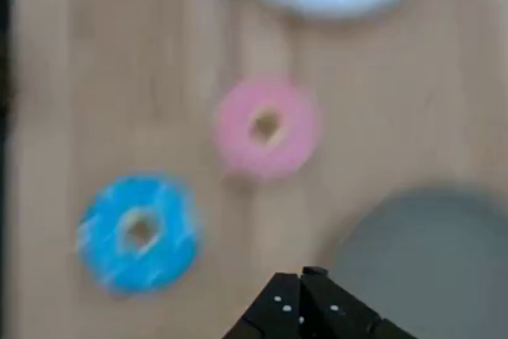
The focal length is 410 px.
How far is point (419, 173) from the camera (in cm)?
33.6
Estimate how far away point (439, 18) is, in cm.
36.1
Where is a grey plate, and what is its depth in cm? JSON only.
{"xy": [440, 260], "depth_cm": 32.1}
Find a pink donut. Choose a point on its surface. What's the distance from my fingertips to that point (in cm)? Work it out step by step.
Where the fingertips would meet: pixel (298, 282), depth ≈ 10.9 cm
Pink donut: pixel (269, 133), depth ≈ 30.0 cm
Ahead = object depth − fingertip depth = 30.0 − 10.9 = 19.1 cm
Right of the fingertips ≈ -0.3 cm
Down from the fingertips ≈ -7.8 cm
Total distance = √(ahead² + right² + down²) = √(19.1² + (-0.3)² + (-7.8)²) = 20.6 cm
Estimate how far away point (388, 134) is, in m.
0.338
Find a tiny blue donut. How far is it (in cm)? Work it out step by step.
Location: (137, 231)
Edge pixels: (78, 243), (195, 224)
Size in the image = √((195 − 78)² + (243 − 224)²) = 119 px
Physical size ≈ 8.0 cm
Depth = focal length × physical size / size in the image = 410 × 8.0 / 119 = 27.6 cm
